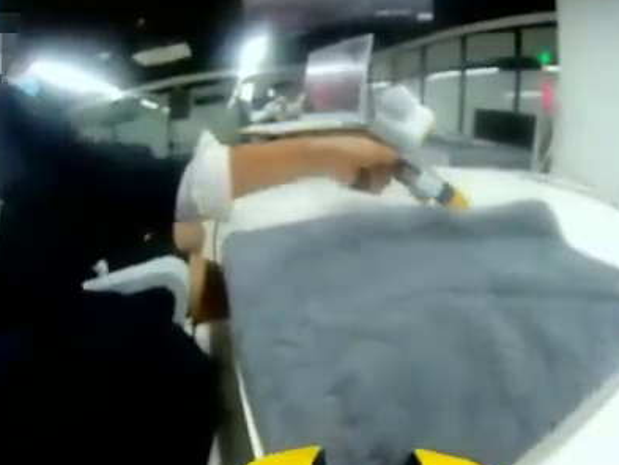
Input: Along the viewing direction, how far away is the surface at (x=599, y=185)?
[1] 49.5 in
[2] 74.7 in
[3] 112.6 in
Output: 2
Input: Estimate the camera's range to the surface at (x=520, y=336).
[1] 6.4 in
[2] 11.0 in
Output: 1
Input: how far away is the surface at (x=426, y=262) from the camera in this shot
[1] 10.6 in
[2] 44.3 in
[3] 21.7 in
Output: 1
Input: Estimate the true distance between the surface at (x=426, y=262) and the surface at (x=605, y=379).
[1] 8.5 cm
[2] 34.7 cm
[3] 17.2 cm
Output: 3
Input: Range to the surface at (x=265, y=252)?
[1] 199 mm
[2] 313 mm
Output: 2
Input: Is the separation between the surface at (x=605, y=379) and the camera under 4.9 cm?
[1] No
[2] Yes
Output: 1
